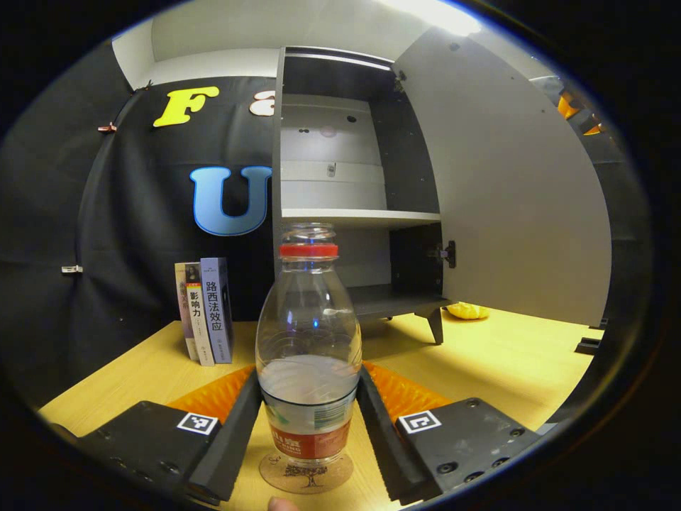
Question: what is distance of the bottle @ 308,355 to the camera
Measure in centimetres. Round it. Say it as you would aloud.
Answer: Ten centimetres

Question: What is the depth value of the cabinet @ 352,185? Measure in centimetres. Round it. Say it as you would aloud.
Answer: Seventy centimetres

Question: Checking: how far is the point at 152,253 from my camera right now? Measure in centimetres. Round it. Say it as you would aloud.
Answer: Sixty-one centimetres

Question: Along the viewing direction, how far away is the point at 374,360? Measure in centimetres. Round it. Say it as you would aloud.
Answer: Forty-four centimetres

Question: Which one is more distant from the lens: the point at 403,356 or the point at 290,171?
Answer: The point at 290,171

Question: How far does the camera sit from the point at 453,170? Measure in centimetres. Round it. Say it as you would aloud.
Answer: Forty-two centimetres

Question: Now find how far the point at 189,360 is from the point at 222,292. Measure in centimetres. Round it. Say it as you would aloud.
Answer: Twenty-one centimetres

